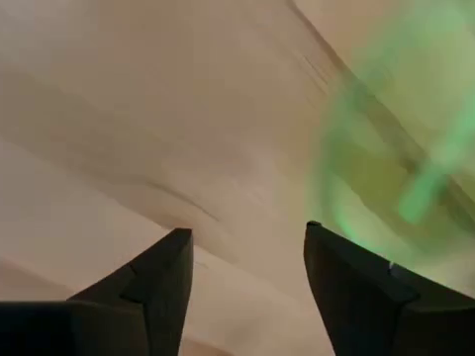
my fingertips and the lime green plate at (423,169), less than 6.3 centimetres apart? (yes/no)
no
